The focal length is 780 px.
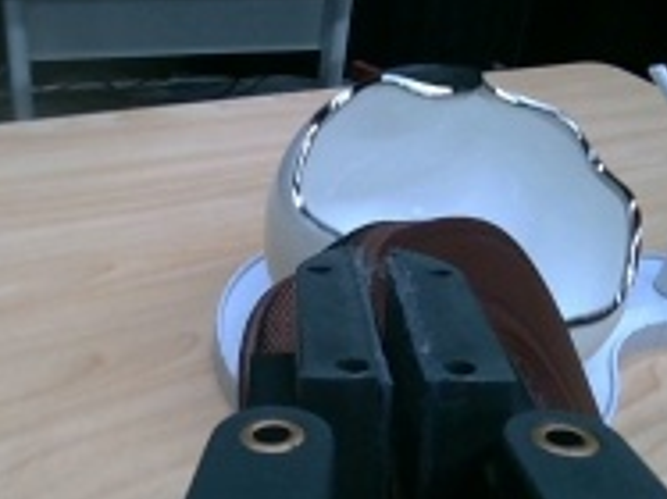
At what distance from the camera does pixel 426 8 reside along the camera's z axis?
2134mm

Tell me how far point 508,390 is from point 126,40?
1788 mm

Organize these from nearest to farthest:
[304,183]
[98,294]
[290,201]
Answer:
[290,201] → [304,183] → [98,294]

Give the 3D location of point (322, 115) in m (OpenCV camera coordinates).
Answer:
(-0.004, -0.048, 0.281)

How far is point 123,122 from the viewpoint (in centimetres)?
50.1

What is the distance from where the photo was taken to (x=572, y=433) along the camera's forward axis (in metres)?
0.074

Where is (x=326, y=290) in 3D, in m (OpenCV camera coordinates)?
(-0.001, 0.005, 0.099)

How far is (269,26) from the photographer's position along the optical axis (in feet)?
6.055

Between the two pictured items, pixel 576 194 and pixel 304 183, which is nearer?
pixel 304 183

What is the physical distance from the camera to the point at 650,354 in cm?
36.3

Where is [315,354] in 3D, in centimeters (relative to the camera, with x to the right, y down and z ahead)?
(-0.2, 1.1, 8.3)

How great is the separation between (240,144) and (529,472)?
445mm

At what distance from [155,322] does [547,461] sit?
0.286m

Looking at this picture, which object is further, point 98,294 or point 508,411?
point 98,294

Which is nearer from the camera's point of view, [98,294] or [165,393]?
[165,393]

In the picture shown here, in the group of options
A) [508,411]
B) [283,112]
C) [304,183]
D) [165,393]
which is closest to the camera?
[508,411]

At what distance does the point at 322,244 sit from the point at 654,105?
20.12 inches

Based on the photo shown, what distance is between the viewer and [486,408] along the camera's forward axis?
0.256 ft

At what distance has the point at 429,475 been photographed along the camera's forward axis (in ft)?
0.261

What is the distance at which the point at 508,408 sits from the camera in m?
0.078

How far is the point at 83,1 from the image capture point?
1.636 metres

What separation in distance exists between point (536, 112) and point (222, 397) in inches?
6.65
